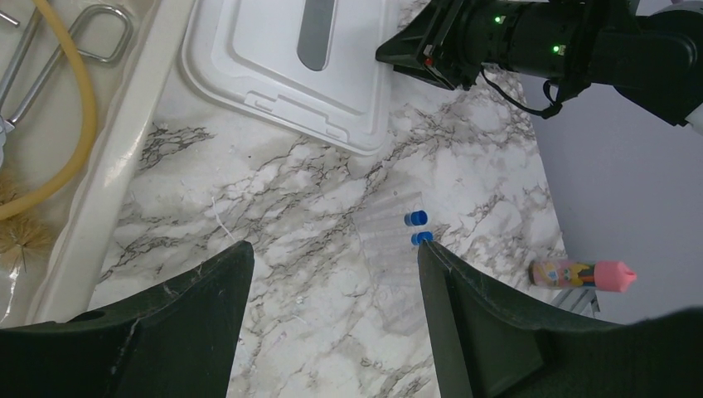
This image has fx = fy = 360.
The side offset from the fingertips to the blue cap seen at (x=416, y=219) works out to 2.4 inches right.
The blue cap seen at (x=416, y=219) is at a depth of 12.1 inches.
Measured left/right from the fingertips, the lid seen at (x=279, y=54) sits 2.4 inches left.
Measured along the approach axis, the fingertips are short of the lid seen at (x=279, y=54) by 9.6 inches.
